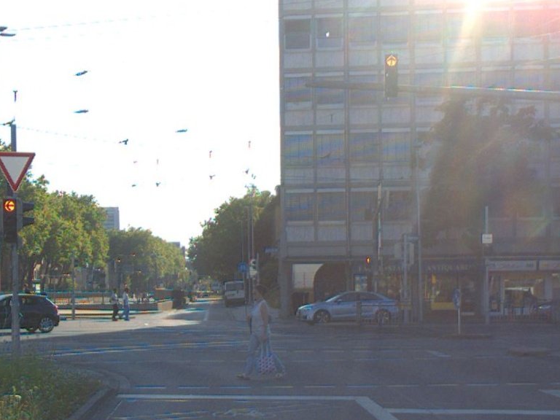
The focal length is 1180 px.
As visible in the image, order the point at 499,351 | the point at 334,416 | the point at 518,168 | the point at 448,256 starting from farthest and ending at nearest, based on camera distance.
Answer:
the point at 448,256 > the point at 518,168 > the point at 499,351 > the point at 334,416

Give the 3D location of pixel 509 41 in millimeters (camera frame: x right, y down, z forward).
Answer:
(12480, -8730, 66454)

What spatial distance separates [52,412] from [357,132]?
5478 cm

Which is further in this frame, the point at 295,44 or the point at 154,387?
the point at 295,44

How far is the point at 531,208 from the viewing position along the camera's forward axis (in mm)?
70197

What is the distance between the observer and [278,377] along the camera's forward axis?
20.6m

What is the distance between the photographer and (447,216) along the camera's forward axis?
62326 millimetres

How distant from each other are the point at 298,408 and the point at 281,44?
52.7 m

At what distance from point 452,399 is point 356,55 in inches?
2001

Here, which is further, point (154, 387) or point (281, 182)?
point (281, 182)

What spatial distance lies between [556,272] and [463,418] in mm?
52761

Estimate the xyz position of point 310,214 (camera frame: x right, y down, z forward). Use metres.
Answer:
(1.68, 0.22, 66.14)

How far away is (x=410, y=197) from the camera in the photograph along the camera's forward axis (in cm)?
6425

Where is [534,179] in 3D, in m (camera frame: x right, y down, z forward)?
(12.43, -1.40, 59.13)

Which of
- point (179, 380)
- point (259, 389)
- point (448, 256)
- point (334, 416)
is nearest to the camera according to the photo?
point (334, 416)

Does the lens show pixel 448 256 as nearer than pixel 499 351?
No

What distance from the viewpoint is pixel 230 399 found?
16.7 metres

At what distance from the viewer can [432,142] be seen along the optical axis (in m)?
60.9

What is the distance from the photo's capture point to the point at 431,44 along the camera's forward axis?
6654 centimetres

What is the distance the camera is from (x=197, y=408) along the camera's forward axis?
50.4 feet

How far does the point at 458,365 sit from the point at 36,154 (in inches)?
368

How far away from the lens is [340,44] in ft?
219

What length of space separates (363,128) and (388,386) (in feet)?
157
